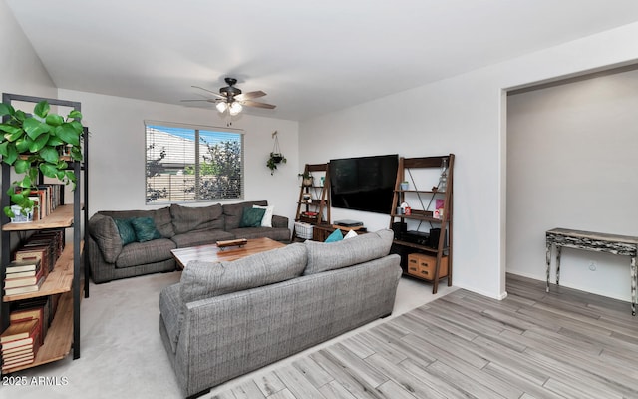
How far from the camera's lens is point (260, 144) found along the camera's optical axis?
20.1 feet

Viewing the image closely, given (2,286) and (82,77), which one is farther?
(82,77)

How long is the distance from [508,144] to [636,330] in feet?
8.13

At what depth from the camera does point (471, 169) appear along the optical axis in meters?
3.57

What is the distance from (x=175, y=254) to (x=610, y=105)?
16.9ft

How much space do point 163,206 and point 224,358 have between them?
3.98 metres

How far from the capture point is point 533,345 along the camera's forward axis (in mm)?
2434

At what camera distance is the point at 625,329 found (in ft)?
8.82

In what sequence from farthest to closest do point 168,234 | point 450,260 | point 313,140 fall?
point 313,140, point 168,234, point 450,260

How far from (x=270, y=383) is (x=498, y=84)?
3.62 metres

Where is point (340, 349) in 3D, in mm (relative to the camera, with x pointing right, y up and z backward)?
(168, -1174, -2348)

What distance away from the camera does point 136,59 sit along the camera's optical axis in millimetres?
3189

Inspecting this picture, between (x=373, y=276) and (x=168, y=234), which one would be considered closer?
(x=373, y=276)

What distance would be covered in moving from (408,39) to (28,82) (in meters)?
3.54

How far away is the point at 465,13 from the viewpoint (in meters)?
2.33

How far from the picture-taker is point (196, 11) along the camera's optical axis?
7.55ft

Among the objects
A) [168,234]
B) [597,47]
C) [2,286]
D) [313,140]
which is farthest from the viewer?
[313,140]

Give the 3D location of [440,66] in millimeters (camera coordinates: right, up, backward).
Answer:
(1377, 1513, -3412)

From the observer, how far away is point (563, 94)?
3697 mm

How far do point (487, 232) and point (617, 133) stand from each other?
69.5 inches

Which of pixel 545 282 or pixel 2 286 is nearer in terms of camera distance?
pixel 2 286

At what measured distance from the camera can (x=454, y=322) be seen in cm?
282

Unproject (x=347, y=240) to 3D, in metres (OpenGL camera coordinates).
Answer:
(0.24, -0.35, -2.56)
